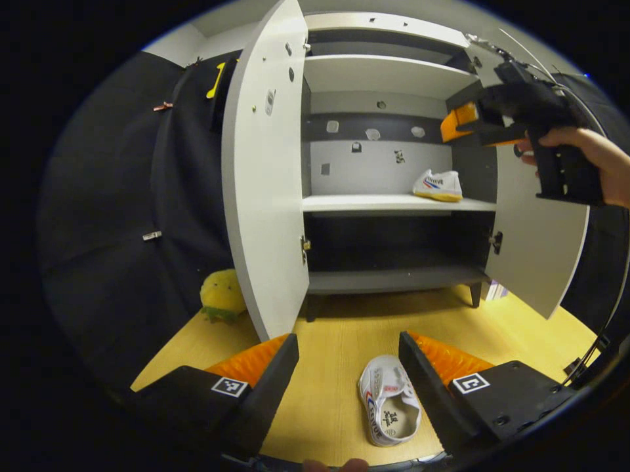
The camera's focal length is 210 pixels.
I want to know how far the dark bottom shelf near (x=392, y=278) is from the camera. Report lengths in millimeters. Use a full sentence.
The dark bottom shelf near (x=392, y=278) appears at a camera distance of 449 millimeters.
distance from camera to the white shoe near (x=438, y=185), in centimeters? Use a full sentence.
The distance between the lens and the white shoe near (x=438, y=185) is 39.1 centimeters.
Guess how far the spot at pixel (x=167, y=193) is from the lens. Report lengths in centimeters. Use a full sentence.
The distance between the lens and the spot at pixel (x=167, y=193) is 76.8 centimeters.
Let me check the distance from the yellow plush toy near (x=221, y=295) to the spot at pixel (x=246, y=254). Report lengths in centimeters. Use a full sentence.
The actual distance between the yellow plush toy near (x=221, y=295) and the spot at pixel (x=246, y=254) is close to 39.9 centimeters.
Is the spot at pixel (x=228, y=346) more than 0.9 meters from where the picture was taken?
no
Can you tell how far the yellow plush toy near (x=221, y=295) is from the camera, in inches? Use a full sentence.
The range from the camera to the yellow plush toy near (x=221, y=295) is 20.0 inches.
